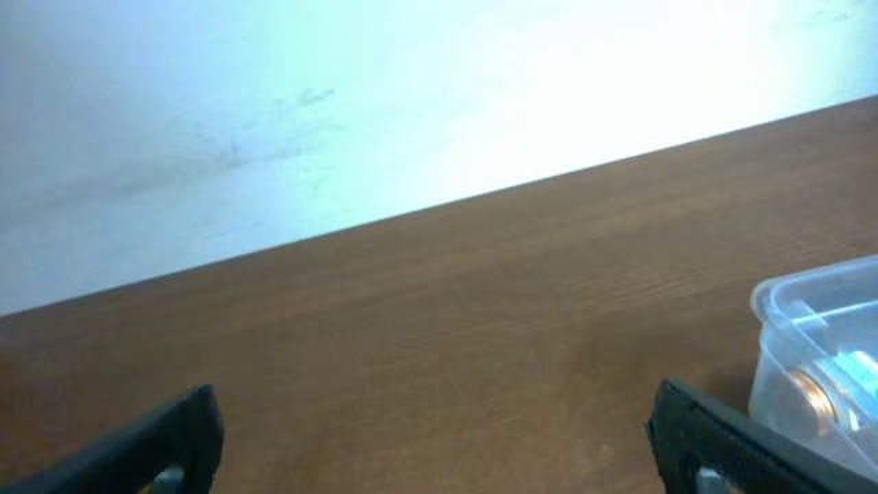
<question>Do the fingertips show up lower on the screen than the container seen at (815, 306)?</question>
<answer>yes</answer>
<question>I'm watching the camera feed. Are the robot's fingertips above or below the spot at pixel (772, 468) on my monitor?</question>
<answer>above</answer>
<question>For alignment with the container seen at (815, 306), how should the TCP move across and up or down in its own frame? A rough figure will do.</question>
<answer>right by 21 cm; down by 7 cm</answer>
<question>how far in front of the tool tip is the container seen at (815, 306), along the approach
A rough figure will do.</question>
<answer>14 cm</answer>
